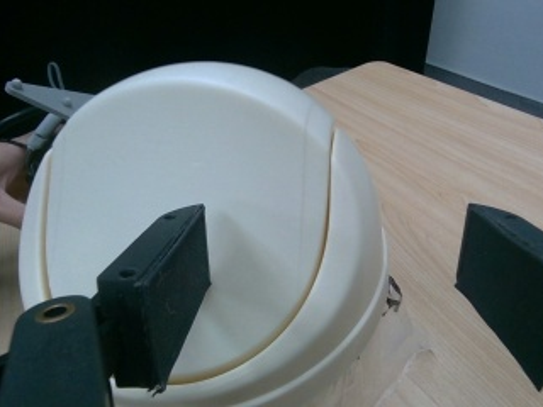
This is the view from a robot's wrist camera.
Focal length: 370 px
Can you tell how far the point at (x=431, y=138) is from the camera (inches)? About 16.2 in
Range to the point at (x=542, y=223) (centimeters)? About 29.4 cm
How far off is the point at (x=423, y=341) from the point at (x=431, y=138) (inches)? About 10.1 in
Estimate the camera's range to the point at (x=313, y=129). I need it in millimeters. About 113 mm
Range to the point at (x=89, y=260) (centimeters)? About 12.1 cm
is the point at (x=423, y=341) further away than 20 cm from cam Yes
